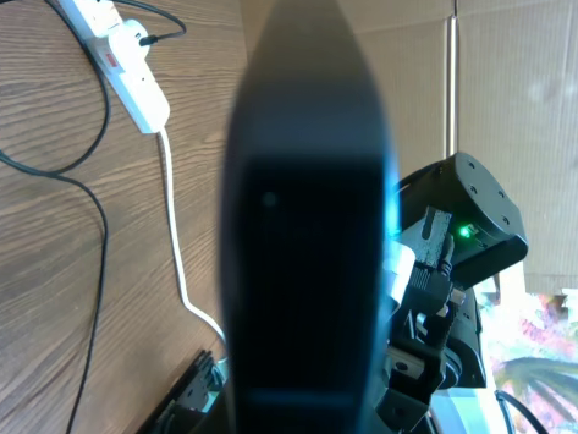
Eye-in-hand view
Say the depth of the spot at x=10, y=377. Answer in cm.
Roughly 39.5 centimetres
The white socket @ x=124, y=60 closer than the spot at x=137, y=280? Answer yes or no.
Yes
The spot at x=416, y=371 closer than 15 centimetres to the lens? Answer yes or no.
No
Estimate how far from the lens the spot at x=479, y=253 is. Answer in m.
Roughly 0.239 metres
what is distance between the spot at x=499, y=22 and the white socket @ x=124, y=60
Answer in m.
Roughly 0.694 metres
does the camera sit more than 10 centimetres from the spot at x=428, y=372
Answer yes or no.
Yes
